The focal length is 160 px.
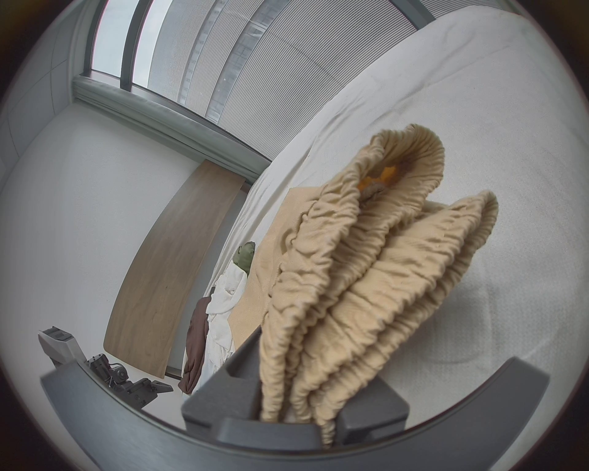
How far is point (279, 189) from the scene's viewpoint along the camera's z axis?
46.7cm

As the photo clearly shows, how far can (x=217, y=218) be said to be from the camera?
104.0 cm

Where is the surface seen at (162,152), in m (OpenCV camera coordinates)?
(-1.091, -0.693, 0.991)

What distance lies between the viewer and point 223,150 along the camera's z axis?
40.85 inches

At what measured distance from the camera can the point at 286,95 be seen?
30.74 inches

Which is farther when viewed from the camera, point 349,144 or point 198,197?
point 198,197

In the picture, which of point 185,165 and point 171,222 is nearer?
point 171,222

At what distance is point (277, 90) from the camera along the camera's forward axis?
762mm

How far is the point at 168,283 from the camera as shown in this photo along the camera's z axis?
2.434 ft

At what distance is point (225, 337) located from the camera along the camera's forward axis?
0.29m

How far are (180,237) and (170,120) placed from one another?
0.86 m

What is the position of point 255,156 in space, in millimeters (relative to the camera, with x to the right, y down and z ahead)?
(-286, -591, 1089)

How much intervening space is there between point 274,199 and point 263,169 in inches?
32.74

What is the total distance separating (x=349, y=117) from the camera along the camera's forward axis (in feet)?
1.04

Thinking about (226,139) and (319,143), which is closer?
(319,143)

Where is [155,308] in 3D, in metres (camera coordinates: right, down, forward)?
(-0.760, 0.397, 0.654)

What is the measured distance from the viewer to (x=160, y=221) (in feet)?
2.70

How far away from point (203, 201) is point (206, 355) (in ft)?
3.24

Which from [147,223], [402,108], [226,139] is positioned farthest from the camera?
[226,139]

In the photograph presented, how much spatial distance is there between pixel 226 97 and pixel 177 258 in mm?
1104

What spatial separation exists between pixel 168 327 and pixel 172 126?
4.353ft

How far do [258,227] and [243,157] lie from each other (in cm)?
87.1

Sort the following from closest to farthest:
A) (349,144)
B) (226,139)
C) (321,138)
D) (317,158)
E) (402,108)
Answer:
(402,108) < (349,144) < (317,158) < (321,138) < (226,139)
